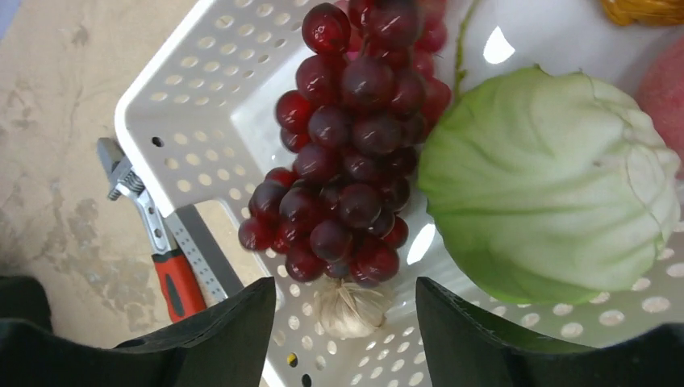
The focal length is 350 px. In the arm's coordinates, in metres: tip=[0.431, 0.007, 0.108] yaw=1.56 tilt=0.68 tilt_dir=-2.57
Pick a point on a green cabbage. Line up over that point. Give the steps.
Green cabbage: pixel (549, 165)
Going straight down, the gripper lands at: (399, 229)
Error right in the picture: about 0.071 m
Error up in the picture: about 0.052 m
Picture right, in the arm's axes = (cos(yaw), sin(yaw)) = (cos(1.56), sin(1.56)) = (0.011, 1.000)
Picture up, in the arm's axes = (-sin(yaw), cos(yaw)) = (-1.000, 0.011)
Move = error right * picture right + error up * picture up = 0.071 * (0.011, 1.000) + 0.052 * (-1.000, 0.011) = (-0.051, 0.072) m
Target = tip + move = (0.431, 0.007) + (-0.051, 0.072) = (0.380, 0.079) m
Distance to move = sqrt((-0.051)^2 + 0.072^2) = 0.088 m
Lined up to begin with (within 0.02 m)? 0.088 >= 0.02, so no
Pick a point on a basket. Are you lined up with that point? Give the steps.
Basket: pixel (195, 121)
Going straight down, the gripper lands at: (399, 229)
Error right in the picture: about -0.128 m
Error up in the picture: about 0.071 m
Picture right, in the arm's axes = (cos(yaw), sin(yaw)) = (cos(1.56), sin(1.56)) = (0.011, 1.000)
Picture up, in the arm's axes = (-sin(yaw), cos(yaw)) = (-1.000, 0.011)
Move = error right * picture right + error up * picture up = -0.128 * (0.011, 1.000) + 0.071 * (-1.000, 0.011) = (-0.072, -0.127) m
Target = tip + move = (0.431, 0.007) + (-0.072, -0.127) = (0.359, -0.120) m
Distance to move = sqrt((-0.072)^2 + (-0.127)^2) = 0.146 m
Lined up (within 0.02 m)? 0.146 >= 0.02, so no
